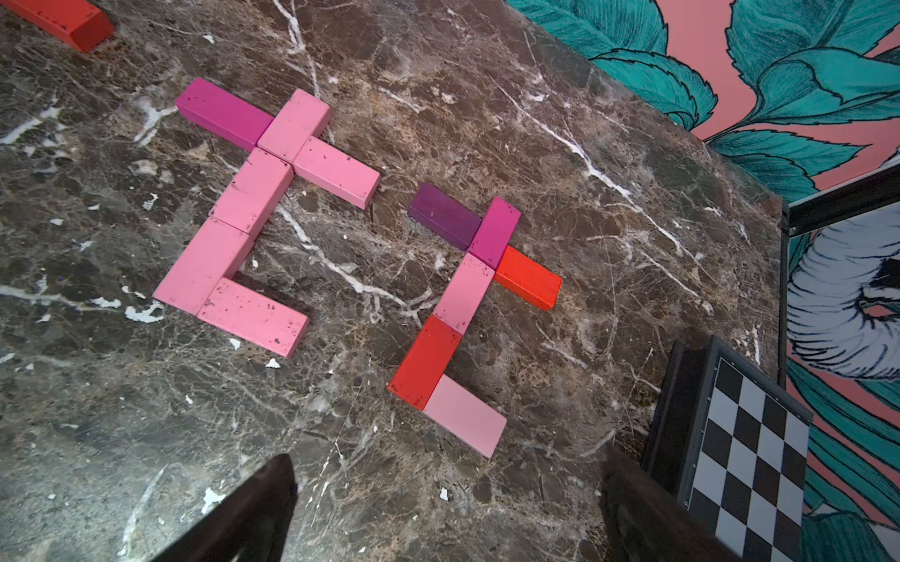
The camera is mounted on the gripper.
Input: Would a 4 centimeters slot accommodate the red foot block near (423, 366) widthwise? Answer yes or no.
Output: Yes.
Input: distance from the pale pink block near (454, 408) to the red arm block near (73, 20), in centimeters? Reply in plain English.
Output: In the real scene, the pale pink block near (454, 408) and the red arm block near (73, 20) are separated by 38 centimeters, point to point.
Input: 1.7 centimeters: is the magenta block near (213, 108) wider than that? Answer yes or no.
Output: Yes.
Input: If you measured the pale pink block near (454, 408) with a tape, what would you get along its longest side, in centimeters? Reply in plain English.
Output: Measured along its longest side, the pale pink block near (454, 408) is about 6 centimeters.
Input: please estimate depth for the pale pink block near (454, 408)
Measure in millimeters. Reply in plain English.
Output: The distance from the camera to the pale pink block near (454, 408) is 234 millimeters.
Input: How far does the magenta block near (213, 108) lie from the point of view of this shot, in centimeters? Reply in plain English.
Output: The depth of the magenta block near (213, 108) is 24 centimeters.
